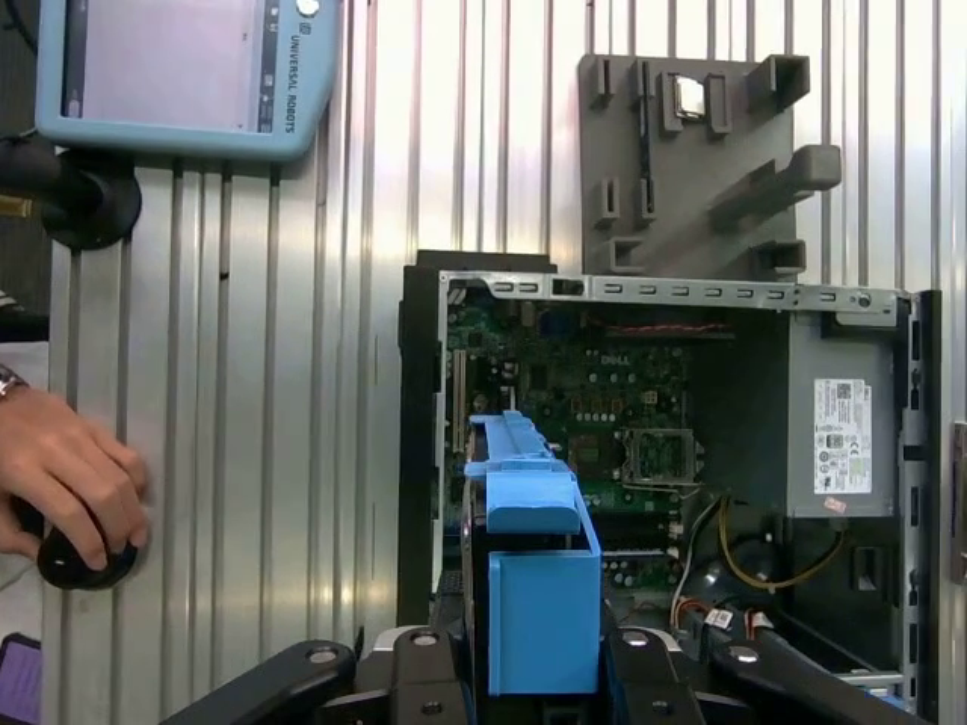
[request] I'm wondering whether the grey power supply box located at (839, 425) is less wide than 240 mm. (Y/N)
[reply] Y
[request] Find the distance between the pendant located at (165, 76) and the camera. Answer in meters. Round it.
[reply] 0.48 m, roughly.
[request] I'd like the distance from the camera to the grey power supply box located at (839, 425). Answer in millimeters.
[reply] Roughly 403 mm from the viewpoint.
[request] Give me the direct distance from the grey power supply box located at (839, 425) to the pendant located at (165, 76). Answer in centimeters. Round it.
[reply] I'd say 57 cm.
